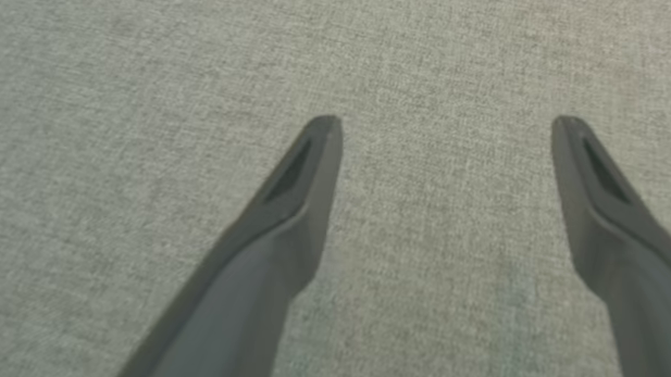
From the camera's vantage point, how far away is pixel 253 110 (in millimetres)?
161

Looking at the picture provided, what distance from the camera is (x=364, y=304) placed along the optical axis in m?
0.134

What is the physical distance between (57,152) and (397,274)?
98mm

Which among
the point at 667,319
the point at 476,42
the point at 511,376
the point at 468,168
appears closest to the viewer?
the point at 667,319

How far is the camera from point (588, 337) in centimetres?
12.6

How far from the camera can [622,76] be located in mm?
157

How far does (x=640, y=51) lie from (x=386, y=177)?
9.9 centimetres

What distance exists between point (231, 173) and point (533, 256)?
8.3 cm

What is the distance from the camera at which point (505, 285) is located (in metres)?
0.133

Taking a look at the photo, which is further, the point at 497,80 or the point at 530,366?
the point at 497,80

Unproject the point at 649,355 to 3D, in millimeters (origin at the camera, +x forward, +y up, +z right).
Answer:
(66, -22, 40)

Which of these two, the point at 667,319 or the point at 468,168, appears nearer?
the point at 667,319

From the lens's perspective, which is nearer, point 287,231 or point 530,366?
point 287,231

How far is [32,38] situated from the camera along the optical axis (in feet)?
0.587

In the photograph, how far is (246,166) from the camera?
15.2cm

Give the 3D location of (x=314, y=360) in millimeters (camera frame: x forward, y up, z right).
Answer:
(131, -39, -4)

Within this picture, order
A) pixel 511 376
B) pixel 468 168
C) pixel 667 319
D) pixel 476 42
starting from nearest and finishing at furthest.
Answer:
pixel 667 319, pixel 511 376, pixel 468 168, pixel 476 42

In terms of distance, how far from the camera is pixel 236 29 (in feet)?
0.575

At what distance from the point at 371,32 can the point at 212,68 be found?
51 mm

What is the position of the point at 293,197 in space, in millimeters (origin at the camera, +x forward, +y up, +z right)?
(86, -1, -6)

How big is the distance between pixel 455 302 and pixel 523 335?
0.059 ft

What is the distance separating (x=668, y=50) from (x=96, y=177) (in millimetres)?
180

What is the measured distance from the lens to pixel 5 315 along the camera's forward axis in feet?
0.464
